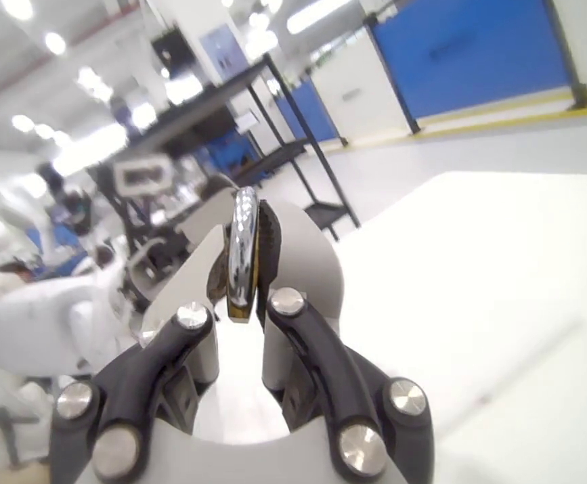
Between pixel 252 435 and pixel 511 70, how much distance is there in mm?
2742

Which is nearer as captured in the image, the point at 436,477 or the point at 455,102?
the point at 436,477

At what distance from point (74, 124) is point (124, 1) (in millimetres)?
2319

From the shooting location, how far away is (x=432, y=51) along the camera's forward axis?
2.55 meters

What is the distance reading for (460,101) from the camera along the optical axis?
2.67 meters

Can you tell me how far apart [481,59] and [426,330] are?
2637 millimetres

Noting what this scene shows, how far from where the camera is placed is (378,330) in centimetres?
42.4

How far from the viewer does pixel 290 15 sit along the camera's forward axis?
568.8 cm

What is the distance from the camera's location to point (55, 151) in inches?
216.86

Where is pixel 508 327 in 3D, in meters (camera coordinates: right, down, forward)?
(0.206, 0.083, 0.336)

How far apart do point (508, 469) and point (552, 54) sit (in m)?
2.57

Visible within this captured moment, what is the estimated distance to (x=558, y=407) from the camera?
257 mm

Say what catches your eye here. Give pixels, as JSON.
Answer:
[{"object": "black rack", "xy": [297, 160]}]

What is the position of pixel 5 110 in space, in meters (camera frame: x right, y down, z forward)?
(-4.604, -2.118, 4.468)

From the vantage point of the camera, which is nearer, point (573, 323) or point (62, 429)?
point (62, 429)

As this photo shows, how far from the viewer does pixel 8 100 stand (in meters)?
4.37

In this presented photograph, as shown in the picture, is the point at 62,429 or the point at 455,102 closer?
the point at 62,429

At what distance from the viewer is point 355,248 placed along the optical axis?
0.63m
